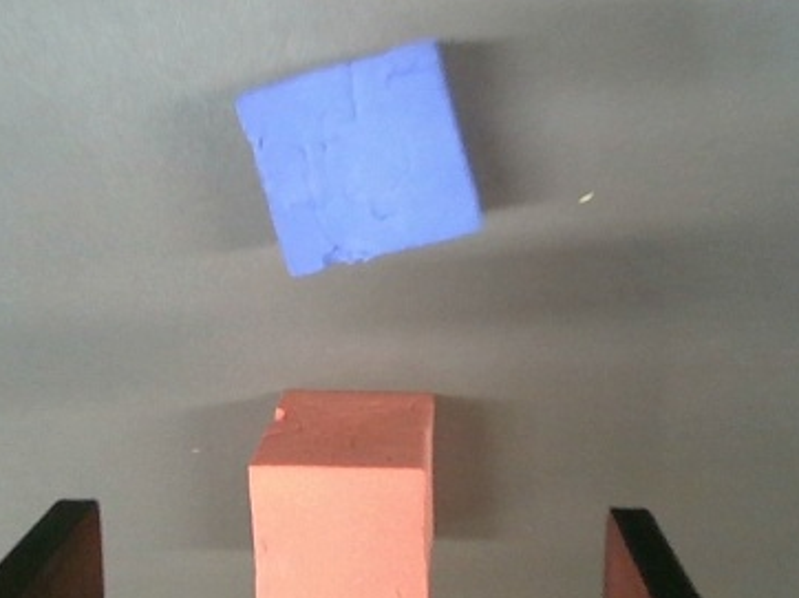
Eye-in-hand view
Report the distance the block at column 360, row 155 lies ahead of the fingertips along the gripper's heading.
Answer: around 0.100 m
